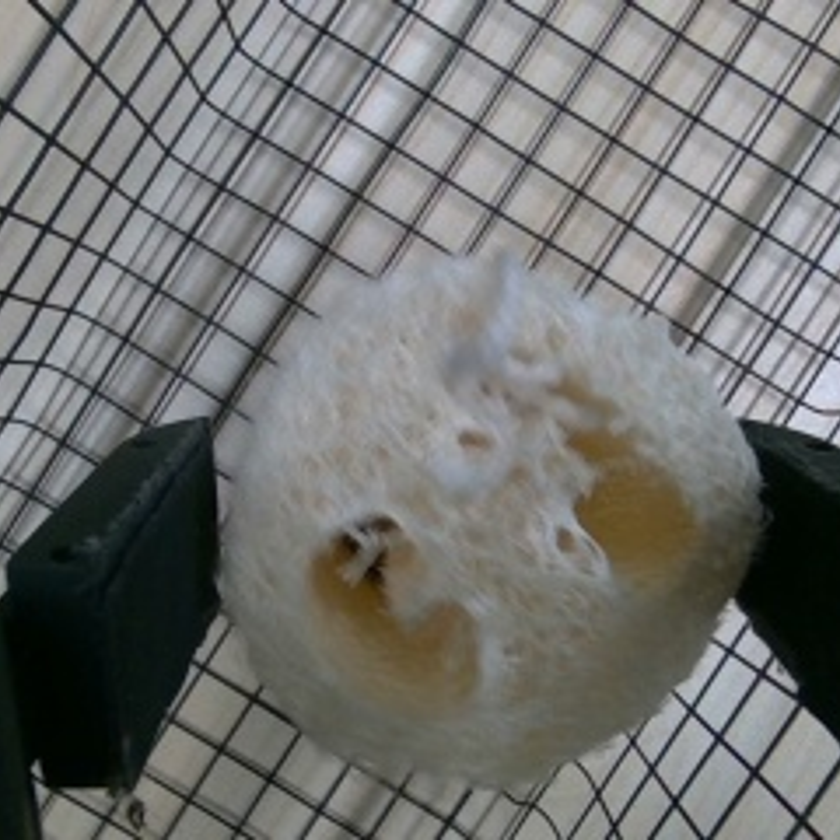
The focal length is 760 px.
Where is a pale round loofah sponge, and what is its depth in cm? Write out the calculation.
Position in the image: (491, 523)
Edge pixels: (390, 767), (577, 299)
Size in the image = √((577 - 390)² + (767 - 299)²) = 504 px
Actual size ≈ 5.0 cm
Distance from the camera = focal length · actual size / size in the image = 760 · 5.0 / 504 = 7.5 cm
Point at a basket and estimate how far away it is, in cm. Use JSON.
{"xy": [831, 180], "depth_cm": 16.3}
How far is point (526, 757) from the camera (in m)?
0.079
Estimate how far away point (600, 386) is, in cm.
6.9
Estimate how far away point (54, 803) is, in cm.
16.6
